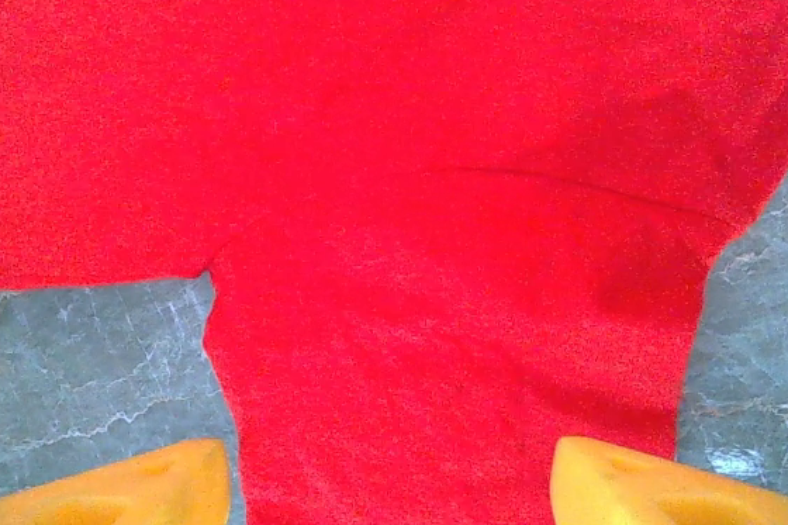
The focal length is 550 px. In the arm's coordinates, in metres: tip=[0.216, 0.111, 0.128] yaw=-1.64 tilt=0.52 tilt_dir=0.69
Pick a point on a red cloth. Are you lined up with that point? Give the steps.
Red cloth: pixel (458, 158)
Going straight down, the gripper lands at: (503, 328)
Gap right in the image ~ -0.017 m
Gap up in the image ~ 0.061 m
Image right, in the arm's axes = (cos(yaw), sin(yaw)) = (cos(-1.64), sin(-1.64)) = (-0.069, -0.998)
Image up, in the arm's axes = (-sin(yaw), cos(yaw)) = (0.998, -0.069)
Move = gap right * image right + gap up * image up = -0.017 * (-0.069, -0.998) + 0.061 * (0.998, -0.069) = (0.062, 0.013) m
New position = tip + move = (0.216, 0.111) + (0.062, 0.013) = (0.278, 0.124) m
Distance to move = sqrt(0.062**2 + 0.013**2) = 0.063 m
Lined up (within 0.02 m)? 0.063 >= 0.02, so no
